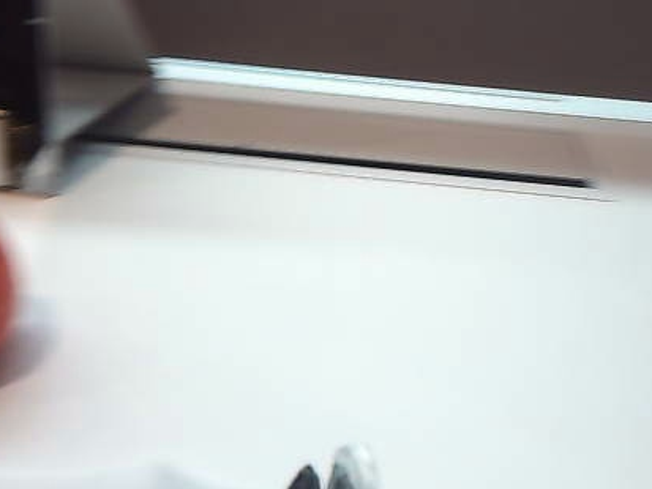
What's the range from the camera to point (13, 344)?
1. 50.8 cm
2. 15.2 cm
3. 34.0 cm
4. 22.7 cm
3.
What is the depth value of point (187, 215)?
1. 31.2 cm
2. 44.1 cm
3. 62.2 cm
2.
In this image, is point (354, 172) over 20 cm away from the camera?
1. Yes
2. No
1.
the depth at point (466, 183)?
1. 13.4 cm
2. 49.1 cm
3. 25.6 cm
2.
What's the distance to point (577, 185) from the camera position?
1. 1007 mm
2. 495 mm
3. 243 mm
2.
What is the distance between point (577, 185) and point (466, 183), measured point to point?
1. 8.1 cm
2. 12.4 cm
1.
